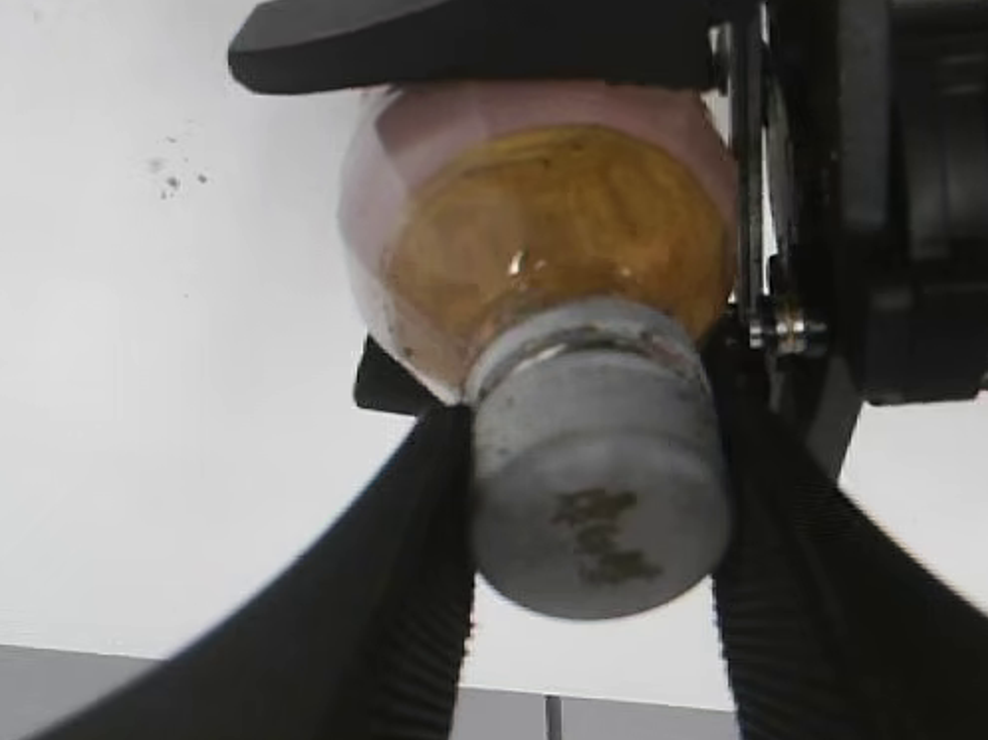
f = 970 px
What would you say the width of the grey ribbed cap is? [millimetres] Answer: About 27 millimeters
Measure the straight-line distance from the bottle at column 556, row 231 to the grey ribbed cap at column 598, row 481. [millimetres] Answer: About 36 millimeters
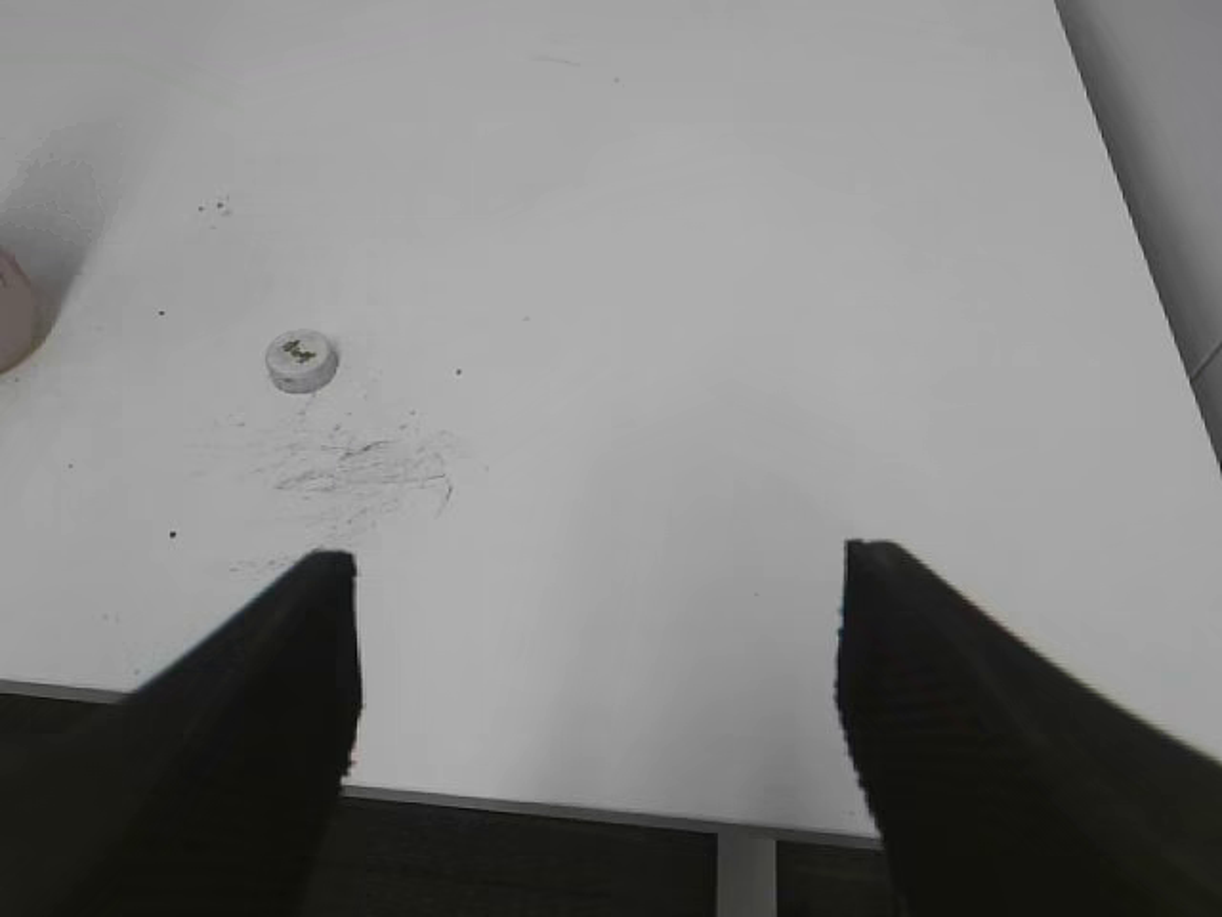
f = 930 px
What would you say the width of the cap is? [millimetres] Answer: About 30 millimeters
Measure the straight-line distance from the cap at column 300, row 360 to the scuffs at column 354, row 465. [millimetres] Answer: About 58 millimeters
